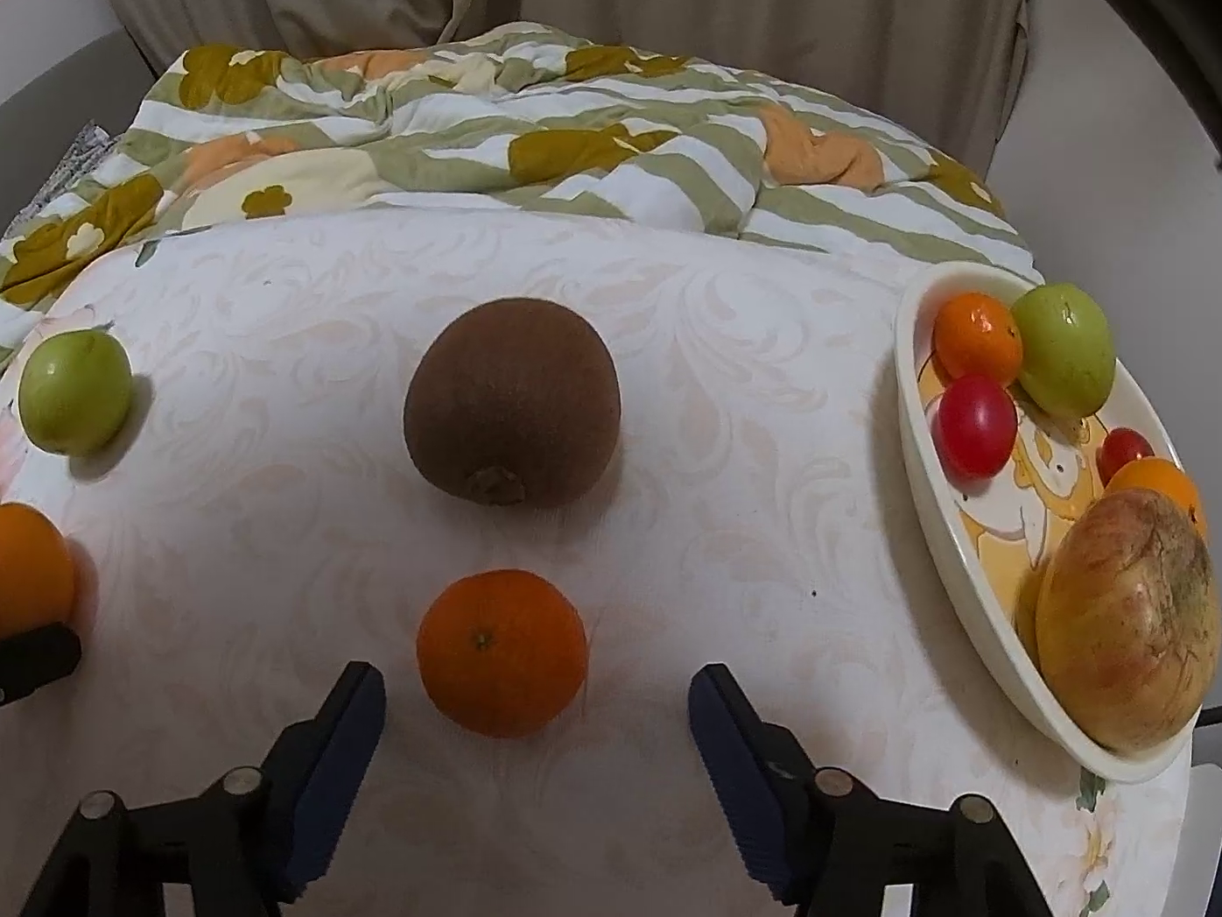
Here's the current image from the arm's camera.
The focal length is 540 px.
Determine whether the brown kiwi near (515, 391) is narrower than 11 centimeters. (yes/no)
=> Yes
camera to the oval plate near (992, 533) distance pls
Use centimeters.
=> 12.7 centimeters or so.
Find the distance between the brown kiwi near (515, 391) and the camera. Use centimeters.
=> Somewhere near 11.5 centimeters.
